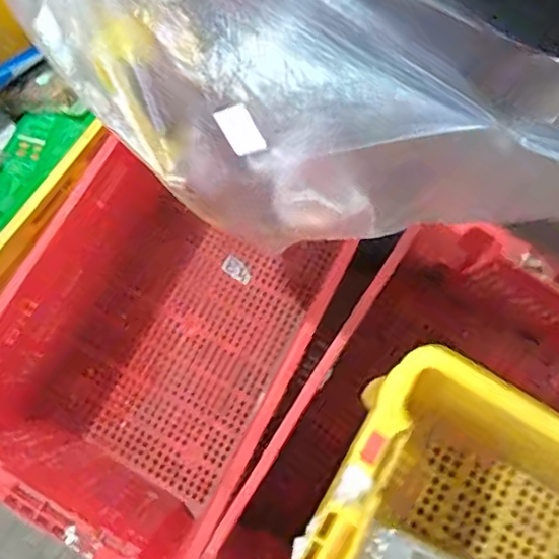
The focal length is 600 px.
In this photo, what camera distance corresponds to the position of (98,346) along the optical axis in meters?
1.097

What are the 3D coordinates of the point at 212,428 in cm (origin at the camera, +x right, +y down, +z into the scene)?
(-11.7, 24.7, 108.1)

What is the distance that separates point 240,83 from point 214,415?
2.529ft

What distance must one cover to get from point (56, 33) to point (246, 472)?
56.8 cm

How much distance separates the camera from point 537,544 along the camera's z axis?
2.541ft

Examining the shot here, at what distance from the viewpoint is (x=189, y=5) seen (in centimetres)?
40.4

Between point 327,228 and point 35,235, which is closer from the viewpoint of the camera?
point 327,228

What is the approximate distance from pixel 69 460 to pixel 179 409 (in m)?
0.230

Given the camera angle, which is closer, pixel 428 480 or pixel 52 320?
pixel 428 480

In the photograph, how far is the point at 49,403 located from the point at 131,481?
193mm

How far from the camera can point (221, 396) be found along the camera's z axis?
3.610 ft

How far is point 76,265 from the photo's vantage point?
101.9cm

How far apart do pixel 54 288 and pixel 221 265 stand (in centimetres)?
30.1

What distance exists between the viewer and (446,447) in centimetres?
80.0

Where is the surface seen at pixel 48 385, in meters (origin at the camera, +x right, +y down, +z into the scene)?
(-0.393, 0.170, 1.048)

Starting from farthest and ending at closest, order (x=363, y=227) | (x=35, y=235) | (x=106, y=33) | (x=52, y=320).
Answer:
(x=52, y=320), (x=35, y=235), (x=363, y=227), (x=106, y=33)

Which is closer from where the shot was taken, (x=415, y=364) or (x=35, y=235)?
(x=415, y=364)

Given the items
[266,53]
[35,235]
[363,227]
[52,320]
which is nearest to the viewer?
[266,53]

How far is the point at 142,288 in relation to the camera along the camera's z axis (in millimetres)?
1117

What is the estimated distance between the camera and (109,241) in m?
1.034

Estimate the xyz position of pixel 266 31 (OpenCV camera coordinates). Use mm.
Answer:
(-10, -175, 400)

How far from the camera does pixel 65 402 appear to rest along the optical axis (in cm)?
106.6

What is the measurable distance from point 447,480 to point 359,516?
323mm
